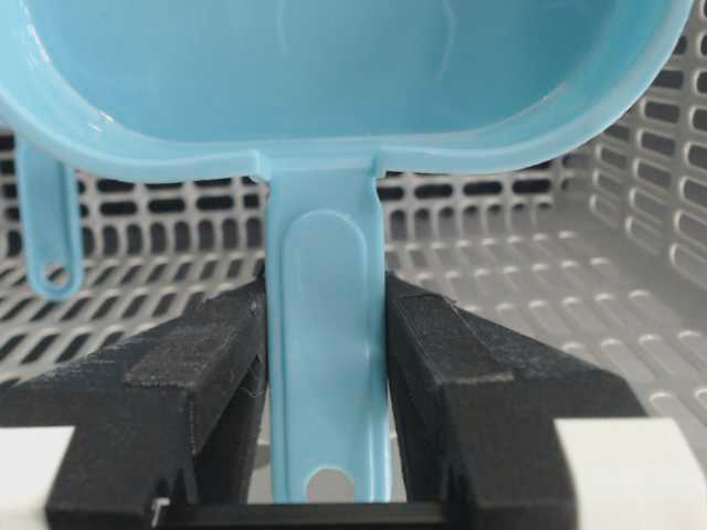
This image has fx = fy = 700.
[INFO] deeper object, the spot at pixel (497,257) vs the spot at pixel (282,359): the spot at pixel (497,257)
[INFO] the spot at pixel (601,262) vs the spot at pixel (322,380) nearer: the spot at pixel (322,380)
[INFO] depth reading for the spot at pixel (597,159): 38.7 cm
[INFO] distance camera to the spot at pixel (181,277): 35.0 cm
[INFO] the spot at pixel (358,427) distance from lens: 14.2 cm
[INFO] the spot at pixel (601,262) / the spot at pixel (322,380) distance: 25.5 cm
